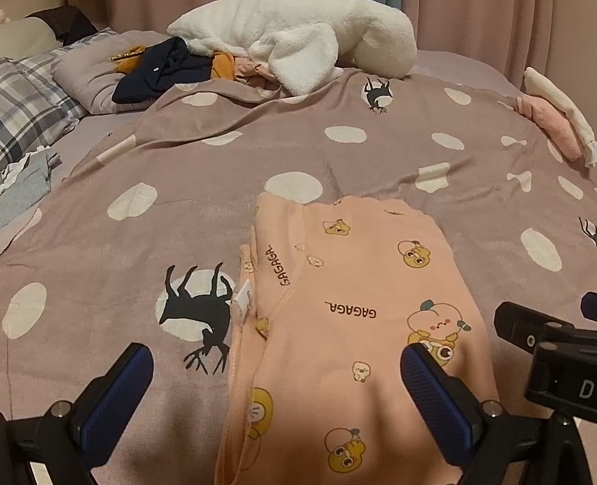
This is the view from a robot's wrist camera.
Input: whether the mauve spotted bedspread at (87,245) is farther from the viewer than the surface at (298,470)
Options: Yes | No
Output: Yes
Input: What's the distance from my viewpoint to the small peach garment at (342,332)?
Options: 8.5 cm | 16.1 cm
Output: 16.1 cm
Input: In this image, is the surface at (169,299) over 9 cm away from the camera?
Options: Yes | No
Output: Yes
